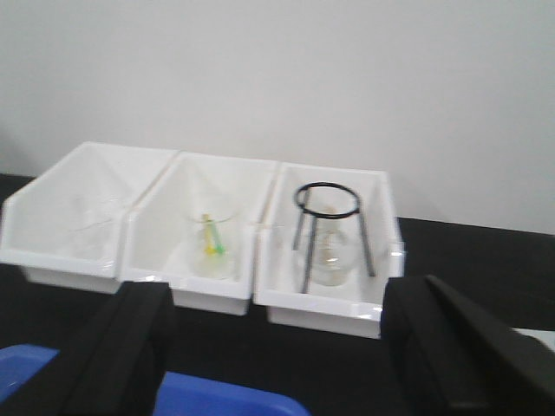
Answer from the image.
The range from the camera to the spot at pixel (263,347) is 49.8 centimetres.
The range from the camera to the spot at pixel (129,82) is 68.3 centimetres.
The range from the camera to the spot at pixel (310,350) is 49.4 centimetres.
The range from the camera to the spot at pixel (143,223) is 53.0 centimetres.
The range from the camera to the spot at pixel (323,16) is 58.7 centimetres.
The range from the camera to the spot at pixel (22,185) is 80.9 centimetres.
